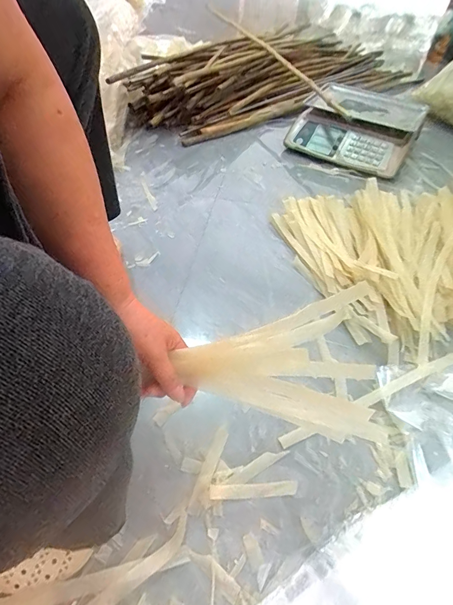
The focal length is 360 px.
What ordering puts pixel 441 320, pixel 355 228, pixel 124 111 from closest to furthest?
pixel 441 320
pixel 355 228
pixel 124 111

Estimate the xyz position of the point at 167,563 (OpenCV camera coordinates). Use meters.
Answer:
(-0.067, 0.300, 0.416)

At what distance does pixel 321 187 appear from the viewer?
3.651ft

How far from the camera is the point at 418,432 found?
51.9 cm

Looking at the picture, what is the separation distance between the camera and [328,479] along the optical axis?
489mm

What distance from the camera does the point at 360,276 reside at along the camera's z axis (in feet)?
2.335

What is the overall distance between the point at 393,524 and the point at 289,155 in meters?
1.026

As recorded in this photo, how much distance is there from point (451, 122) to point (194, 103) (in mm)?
915

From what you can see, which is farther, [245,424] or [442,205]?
[442,205]

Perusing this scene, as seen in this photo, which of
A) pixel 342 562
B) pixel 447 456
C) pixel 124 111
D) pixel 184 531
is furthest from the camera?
pixel 124 111

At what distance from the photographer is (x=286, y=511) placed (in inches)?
18.10

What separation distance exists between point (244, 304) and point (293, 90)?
870mm

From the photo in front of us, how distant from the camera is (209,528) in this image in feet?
1.448

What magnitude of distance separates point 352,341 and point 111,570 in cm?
48.8

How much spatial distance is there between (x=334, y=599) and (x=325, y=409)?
0.192 metres

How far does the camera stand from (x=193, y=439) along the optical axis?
0.510 m

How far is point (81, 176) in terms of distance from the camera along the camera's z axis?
13.06 inches

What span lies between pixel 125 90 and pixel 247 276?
2.522 ft

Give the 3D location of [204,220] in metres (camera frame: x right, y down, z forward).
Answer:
(-0.052, -0.196, 0.859)

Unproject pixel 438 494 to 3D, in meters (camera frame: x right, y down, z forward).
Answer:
(0.275, 0.250, 0.470)

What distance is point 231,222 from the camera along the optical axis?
87.9 cm

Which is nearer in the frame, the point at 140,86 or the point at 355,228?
the point at 355,228

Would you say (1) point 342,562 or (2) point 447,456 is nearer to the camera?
(1) point 342,562
